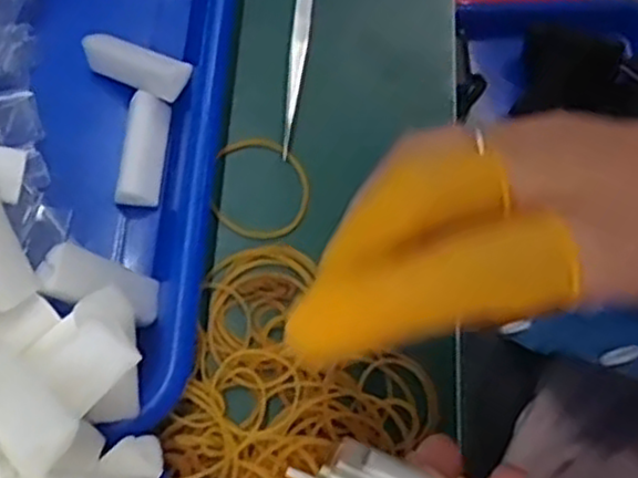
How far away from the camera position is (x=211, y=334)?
1.010ft

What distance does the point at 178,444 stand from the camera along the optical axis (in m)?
0.29

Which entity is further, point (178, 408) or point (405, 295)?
point (178, 408)

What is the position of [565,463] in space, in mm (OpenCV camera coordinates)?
(127, 116, 421)

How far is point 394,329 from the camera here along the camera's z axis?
172 millimetres

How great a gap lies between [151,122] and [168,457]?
13.2cm

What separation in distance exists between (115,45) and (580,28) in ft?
1.60

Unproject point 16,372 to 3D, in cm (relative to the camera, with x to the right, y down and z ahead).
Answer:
(-8.8, 3.9, 22.4)

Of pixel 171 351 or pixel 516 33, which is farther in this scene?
pixel 516 33

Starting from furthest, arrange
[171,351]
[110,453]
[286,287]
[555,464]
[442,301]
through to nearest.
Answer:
[555,464]
[286,287]
[171,351]
[110,453]
[442,301]

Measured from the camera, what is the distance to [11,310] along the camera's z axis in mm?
247

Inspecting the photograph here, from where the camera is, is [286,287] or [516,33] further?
[516,33]

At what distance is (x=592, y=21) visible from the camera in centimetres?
67.9

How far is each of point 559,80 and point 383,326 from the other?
53.2cm

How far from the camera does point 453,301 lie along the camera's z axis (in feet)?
0.56

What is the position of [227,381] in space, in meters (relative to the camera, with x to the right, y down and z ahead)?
(-0.035, 0.054, 0.299)

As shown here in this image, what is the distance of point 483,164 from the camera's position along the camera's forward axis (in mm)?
186

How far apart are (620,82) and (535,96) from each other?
0.07 metres

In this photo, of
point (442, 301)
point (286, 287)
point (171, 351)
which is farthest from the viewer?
point (286, 287)

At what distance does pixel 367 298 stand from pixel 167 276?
0.458ft

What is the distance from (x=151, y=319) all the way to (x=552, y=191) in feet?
0.54

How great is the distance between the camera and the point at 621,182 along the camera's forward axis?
0.18 meters

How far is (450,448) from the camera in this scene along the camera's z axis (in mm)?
220
